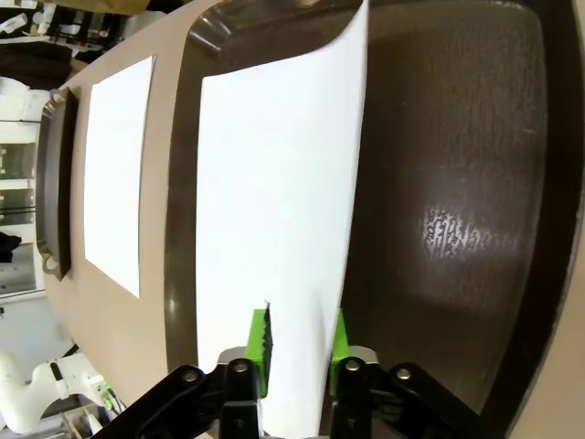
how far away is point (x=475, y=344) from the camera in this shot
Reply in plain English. The estimated depth of point (x=475, y=344) from the camera is 15.2cm.
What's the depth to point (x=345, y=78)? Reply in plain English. The range from the camera to point (x=345, y=78) is 18.3cm.
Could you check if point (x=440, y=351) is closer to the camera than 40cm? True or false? true
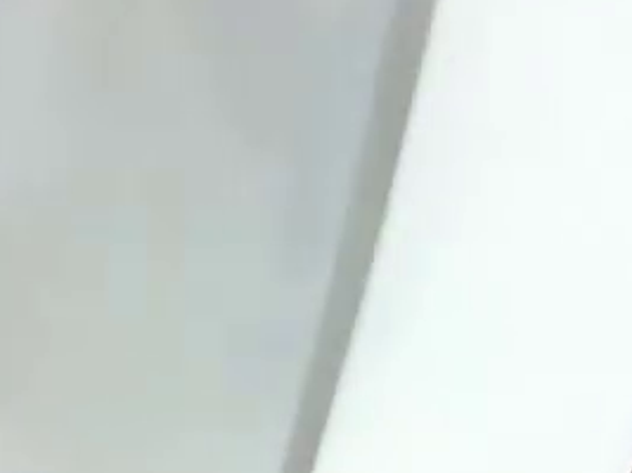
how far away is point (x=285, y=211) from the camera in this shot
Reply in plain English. The estimated depth of point (x=285, y=211) from the camera is 18.2cm.
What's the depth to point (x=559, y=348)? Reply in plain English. The range from the camera to point (x=559, y=348) is 22.8cm.
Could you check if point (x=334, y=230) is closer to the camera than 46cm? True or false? true
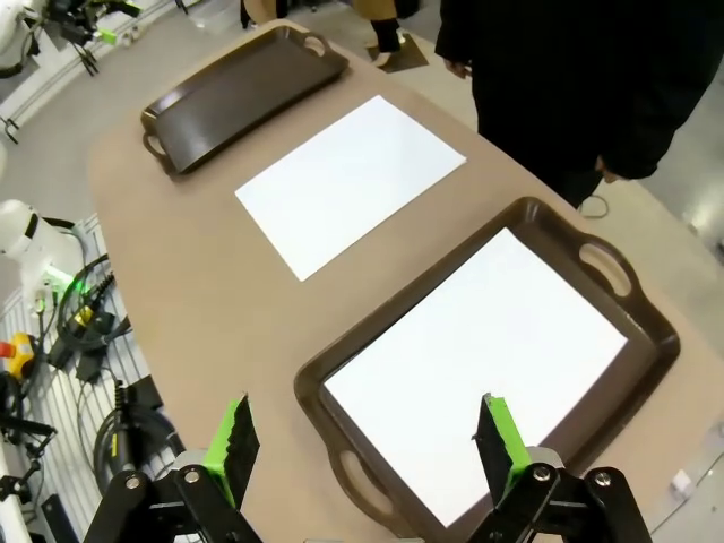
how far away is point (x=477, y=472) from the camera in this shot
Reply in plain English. The estimated depth of point (x=477, y=472) from the camera is 37.5cm.
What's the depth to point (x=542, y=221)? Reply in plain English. The range from the camera to point (x=542, y=221) is 46.4cm.
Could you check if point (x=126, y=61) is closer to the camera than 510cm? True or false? true
